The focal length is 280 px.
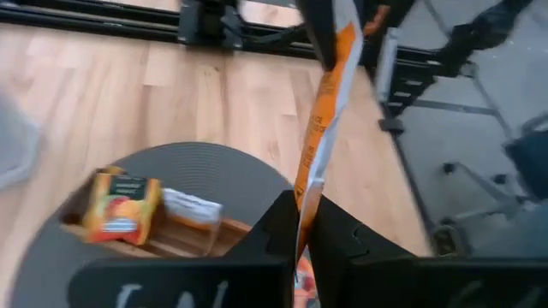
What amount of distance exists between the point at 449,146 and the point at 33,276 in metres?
2.106

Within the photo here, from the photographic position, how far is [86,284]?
34mm

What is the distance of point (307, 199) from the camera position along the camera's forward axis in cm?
8.9

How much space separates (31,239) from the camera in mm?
330

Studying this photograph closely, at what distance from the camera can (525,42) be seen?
2.971 meters

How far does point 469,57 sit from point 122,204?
32.26 inches

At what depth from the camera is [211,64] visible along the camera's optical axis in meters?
0.545

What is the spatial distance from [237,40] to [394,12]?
1.055 feet

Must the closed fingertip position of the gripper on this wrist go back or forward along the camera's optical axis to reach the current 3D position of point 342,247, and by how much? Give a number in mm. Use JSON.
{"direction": "back", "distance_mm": 45}

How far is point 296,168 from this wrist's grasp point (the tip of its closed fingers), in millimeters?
363

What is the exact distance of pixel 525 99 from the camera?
2377 millimetres

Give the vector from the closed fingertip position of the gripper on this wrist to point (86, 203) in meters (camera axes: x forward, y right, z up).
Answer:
(0.203, -0.226, -0.034)

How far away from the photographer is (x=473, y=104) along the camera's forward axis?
7.058 ft

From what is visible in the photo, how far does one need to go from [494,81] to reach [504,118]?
450 millimetres

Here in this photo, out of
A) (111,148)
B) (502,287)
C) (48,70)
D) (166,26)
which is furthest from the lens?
(166,26)

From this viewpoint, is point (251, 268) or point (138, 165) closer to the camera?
point (251, 268)

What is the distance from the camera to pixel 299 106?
0.547 meters

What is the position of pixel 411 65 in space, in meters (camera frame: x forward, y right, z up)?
(0.684, 0.335, 0.226)

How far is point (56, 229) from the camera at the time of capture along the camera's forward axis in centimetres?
33.9

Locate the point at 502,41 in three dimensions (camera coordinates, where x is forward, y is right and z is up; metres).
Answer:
(0.643, 0.530, 0.270)

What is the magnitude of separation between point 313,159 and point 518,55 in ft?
12.385

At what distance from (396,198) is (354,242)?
1.548ft

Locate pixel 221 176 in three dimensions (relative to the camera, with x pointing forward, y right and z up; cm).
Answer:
(42.8, -8.5, -3.1)

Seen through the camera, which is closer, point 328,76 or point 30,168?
point 328,76

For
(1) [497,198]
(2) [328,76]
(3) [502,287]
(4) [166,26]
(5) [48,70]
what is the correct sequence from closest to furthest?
(3) [502,287]
(2) [328,76]
(5) [48,70]
(4) [166,26]
(1) [497,198]

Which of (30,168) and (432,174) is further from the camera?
(432,174)

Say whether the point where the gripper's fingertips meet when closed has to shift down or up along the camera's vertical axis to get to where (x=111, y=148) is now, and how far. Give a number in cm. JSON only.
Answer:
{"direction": "up", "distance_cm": 3.1}
